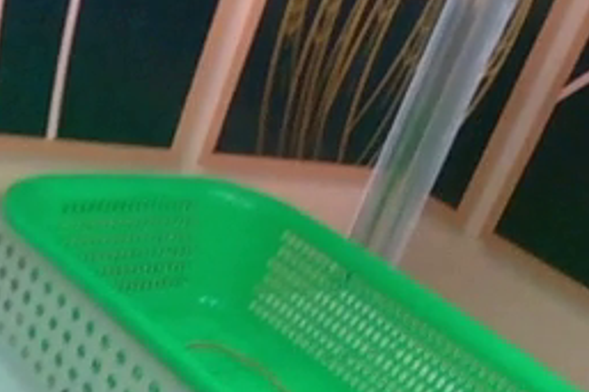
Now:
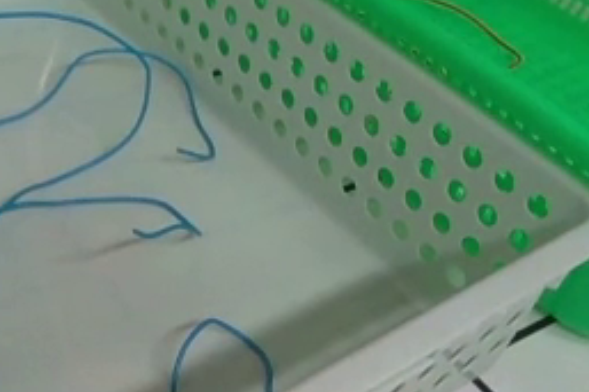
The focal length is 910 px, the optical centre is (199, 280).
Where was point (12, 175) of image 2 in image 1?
out of view
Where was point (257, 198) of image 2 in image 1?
out of view
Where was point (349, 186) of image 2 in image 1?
out of view
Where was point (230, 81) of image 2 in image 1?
out of view
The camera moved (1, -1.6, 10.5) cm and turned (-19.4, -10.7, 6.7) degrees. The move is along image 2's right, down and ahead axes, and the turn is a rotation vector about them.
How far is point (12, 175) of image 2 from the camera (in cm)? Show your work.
Match in image 1: out of view, so can't triangulate
Estimated depth ≈ 37.6 cm
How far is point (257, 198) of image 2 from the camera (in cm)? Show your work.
Match in image 1: out of view, so can't triangulate
Estimated depth ≈ 38.5 cm
